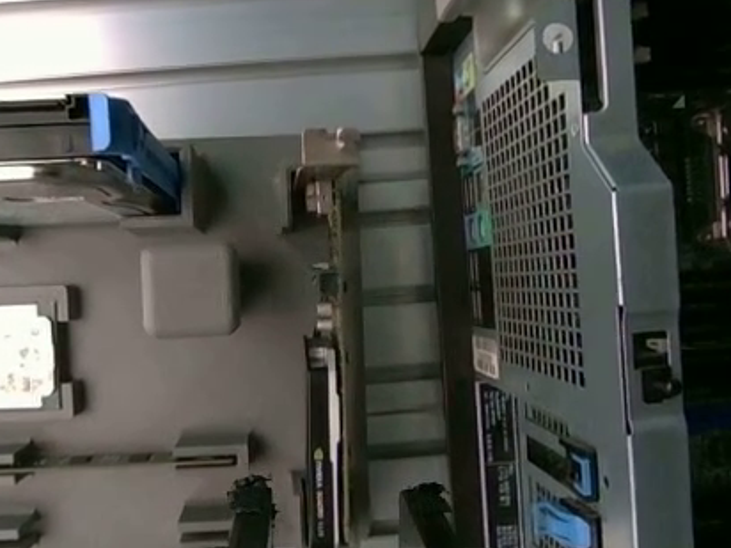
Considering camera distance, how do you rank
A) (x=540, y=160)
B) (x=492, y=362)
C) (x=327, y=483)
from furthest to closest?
(x=492, y=362) > (x=327, y=483) > (x=540, y=160)

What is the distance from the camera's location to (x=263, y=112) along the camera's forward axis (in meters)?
0.352

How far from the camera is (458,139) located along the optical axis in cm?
33.6

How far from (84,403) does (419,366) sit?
0.170 m

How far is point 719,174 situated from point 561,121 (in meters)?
0.170

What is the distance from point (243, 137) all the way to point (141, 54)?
68mm

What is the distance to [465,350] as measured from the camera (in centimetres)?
34.5

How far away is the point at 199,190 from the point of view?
0.327 metres

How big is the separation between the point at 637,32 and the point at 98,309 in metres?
0.289

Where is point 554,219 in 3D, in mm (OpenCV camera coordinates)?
(62, -18, 240)

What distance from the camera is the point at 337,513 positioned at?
27.6 centimetres

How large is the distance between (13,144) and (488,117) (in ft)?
0.619

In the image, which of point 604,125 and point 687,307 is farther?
point 687,307

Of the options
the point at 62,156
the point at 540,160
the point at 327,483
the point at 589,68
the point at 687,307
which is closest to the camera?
the point at 62,156

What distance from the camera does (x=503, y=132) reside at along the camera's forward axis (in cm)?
28.6

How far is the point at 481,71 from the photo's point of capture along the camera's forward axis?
30.7cm

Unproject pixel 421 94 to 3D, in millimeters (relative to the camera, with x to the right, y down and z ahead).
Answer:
(27, -88, 351)

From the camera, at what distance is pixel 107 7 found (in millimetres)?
346

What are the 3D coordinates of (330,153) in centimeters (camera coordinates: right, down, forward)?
(-1.2, -4.0, 23.1)

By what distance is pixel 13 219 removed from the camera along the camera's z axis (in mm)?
292

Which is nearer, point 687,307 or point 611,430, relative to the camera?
point 611,430

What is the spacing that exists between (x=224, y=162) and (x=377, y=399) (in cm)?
14.3

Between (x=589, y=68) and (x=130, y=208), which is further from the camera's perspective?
(x=130, y=208)
